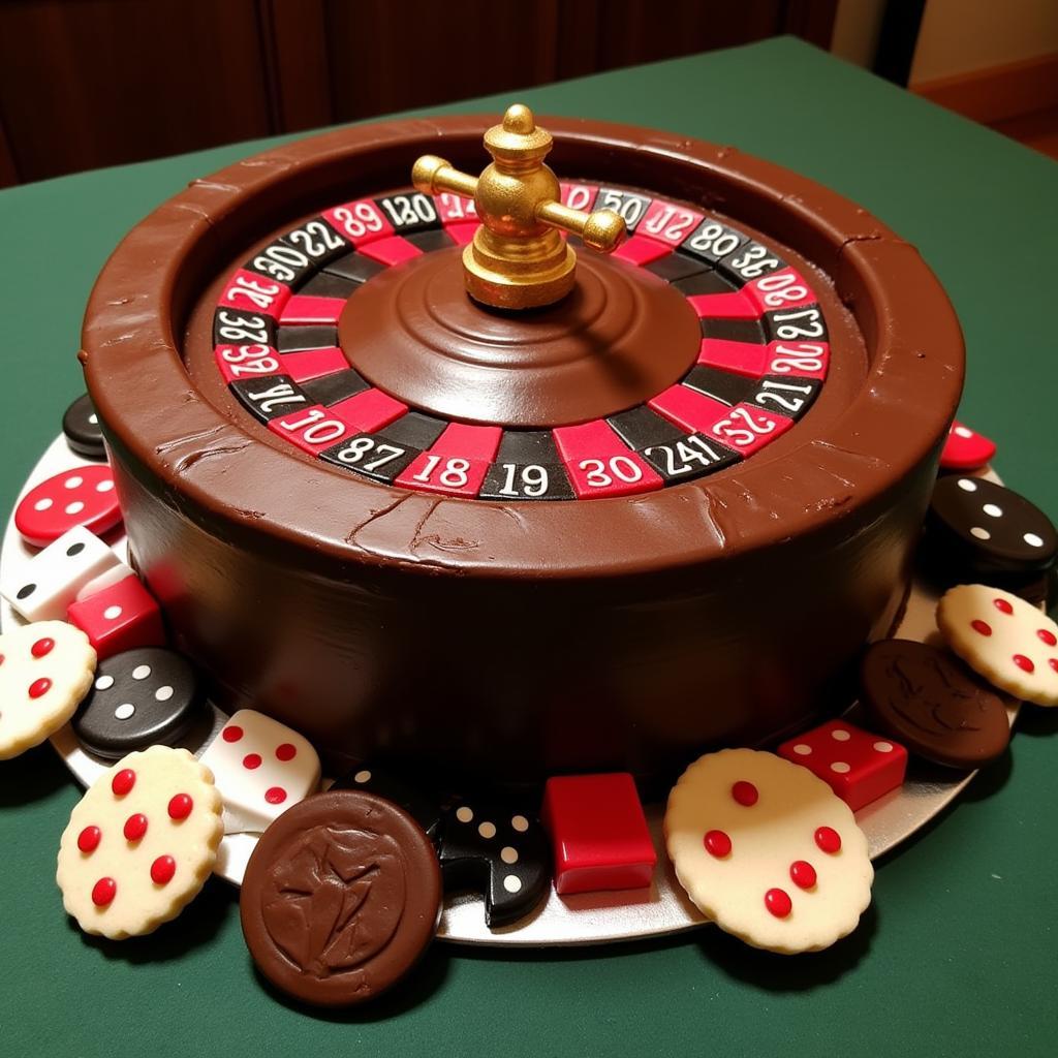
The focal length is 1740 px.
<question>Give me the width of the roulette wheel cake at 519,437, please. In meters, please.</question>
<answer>0.247</answer>
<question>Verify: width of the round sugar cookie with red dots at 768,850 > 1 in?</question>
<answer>yes</answer>
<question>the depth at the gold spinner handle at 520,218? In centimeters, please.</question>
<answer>53.5</answer>
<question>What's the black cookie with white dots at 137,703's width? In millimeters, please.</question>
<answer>40</answer>
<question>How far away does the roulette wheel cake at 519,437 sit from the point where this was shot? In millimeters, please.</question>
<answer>516</answer>
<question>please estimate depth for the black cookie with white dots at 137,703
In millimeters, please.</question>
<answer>517</answer>
